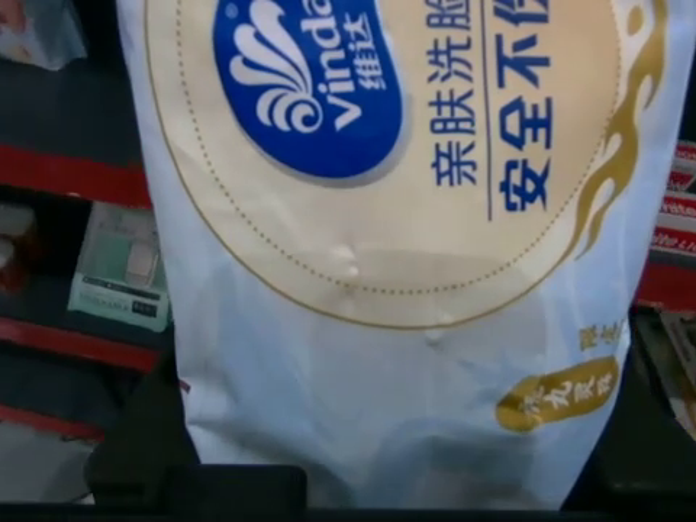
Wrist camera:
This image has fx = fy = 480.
distance camera point (83,58)
Answer in meters. Leave out the unit.
Answer: 0.554
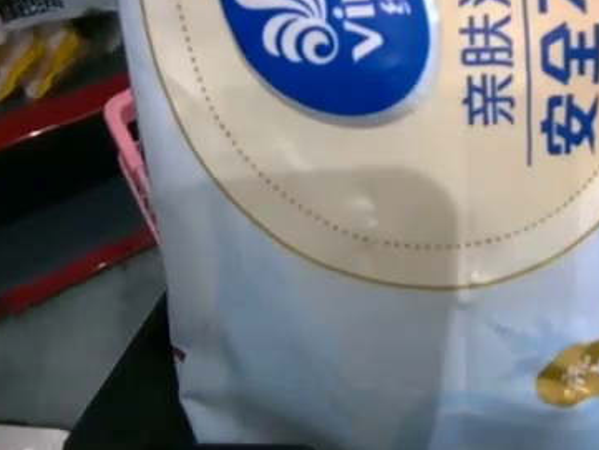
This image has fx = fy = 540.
distance camera point (125,271)
Answer in meters. Leave out the unit.
Answer: 1.169
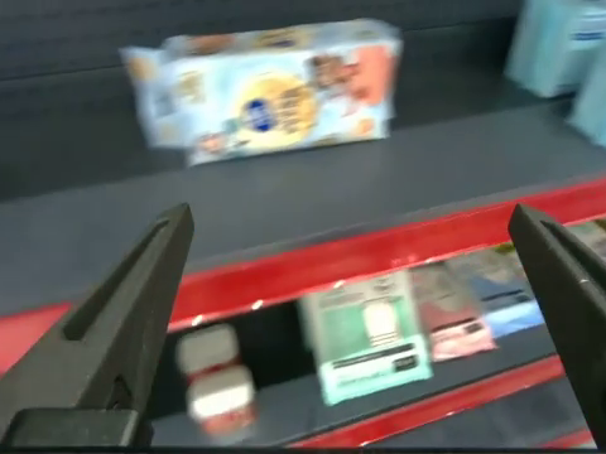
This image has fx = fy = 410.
distance camera point (243,349)
Answer in meters. Leave out the unit.
Answer: 0.731
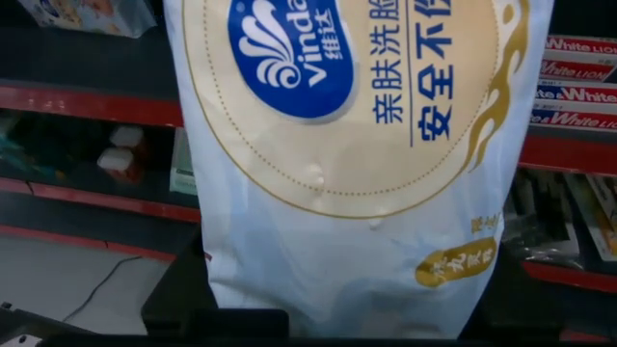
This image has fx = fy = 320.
distance camera point (93,65)
Answer in meters. Leave out the unit.
Answer: 0.507
